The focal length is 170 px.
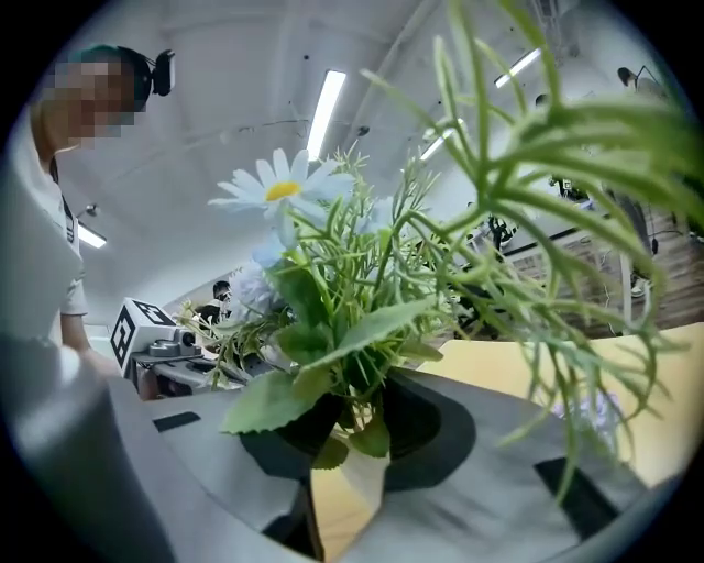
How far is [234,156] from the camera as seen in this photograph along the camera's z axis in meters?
2.06

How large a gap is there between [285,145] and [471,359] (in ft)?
12.08

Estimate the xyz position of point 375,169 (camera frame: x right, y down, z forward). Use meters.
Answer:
(0.590, -3.095, 3.968)

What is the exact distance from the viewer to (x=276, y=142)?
222.2 centimetres

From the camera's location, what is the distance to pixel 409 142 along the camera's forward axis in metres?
3.27

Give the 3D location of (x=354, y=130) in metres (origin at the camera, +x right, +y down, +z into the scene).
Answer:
(0.018, -2.872, 2.451)

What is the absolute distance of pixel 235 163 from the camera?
2.19 m

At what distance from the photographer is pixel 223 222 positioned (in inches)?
103.64

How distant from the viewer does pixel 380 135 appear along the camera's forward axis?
2888mm

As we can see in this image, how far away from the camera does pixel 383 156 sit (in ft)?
11.68

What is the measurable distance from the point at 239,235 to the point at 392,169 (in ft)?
13.90

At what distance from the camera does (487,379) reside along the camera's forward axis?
27.2 centimetres

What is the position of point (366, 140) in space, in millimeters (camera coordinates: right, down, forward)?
(279, -3083, 2903)

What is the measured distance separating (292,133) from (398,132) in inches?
92.46

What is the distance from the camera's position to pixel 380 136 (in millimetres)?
2920
